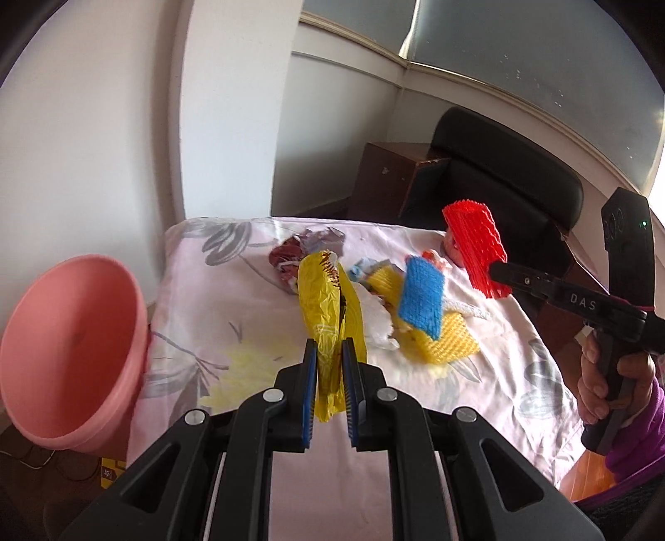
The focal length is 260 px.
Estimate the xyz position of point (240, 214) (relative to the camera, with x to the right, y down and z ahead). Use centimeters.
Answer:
(-25.1, -18.9, 66.4)

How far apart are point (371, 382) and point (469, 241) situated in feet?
0.540

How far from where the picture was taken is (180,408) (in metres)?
0.159

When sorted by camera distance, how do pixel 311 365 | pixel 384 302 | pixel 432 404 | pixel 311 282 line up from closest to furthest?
1. pixel 311 365
2. pixel 311 282
3. pixel 432 404
4. pixel 384 302

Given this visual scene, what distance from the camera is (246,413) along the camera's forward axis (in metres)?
0.069

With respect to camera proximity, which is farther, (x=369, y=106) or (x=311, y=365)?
(x=369, y=106)

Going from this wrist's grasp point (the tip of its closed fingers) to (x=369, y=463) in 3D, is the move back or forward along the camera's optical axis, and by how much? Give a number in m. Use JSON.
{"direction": "forward", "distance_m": 0.033}

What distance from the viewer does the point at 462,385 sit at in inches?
9.18

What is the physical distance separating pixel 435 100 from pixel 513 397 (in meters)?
1.432

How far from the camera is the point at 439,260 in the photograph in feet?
0.985

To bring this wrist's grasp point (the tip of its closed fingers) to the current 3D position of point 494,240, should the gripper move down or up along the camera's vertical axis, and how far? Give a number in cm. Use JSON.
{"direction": "up", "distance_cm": 7.1}

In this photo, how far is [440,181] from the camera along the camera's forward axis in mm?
995

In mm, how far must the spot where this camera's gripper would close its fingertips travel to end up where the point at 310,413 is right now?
54

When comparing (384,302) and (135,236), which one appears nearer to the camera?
(384,302)

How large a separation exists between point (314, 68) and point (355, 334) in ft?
3.393

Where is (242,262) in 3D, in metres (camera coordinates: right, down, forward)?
(-0.109, -0.025, 0.301)

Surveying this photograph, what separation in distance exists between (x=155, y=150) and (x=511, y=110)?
143.1cm

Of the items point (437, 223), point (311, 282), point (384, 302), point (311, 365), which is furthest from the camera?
point (437, 223)

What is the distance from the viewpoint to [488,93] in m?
0.818

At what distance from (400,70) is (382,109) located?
0.271 m

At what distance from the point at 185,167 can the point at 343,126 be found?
0.888 metres

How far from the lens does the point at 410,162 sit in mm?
654

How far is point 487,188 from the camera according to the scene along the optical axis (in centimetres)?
90.3

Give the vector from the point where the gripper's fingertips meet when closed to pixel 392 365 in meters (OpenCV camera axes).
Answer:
(0.061, 0.047, 0.109)

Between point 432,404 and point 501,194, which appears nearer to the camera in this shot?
point 432,404

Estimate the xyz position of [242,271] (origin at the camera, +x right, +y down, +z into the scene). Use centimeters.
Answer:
(-10.5, -1.3, 29.0)

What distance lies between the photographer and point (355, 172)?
140.2cm
